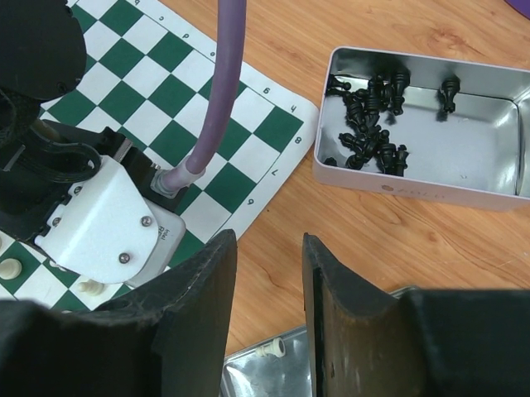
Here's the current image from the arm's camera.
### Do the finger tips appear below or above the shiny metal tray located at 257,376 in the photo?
Above.

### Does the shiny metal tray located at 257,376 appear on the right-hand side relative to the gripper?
No.

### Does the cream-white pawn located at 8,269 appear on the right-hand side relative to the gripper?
No.

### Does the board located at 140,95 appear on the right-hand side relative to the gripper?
No.

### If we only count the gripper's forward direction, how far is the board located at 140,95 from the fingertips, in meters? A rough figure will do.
About 0.23 m.

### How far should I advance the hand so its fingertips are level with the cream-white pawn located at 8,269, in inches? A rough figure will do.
About 3 in.

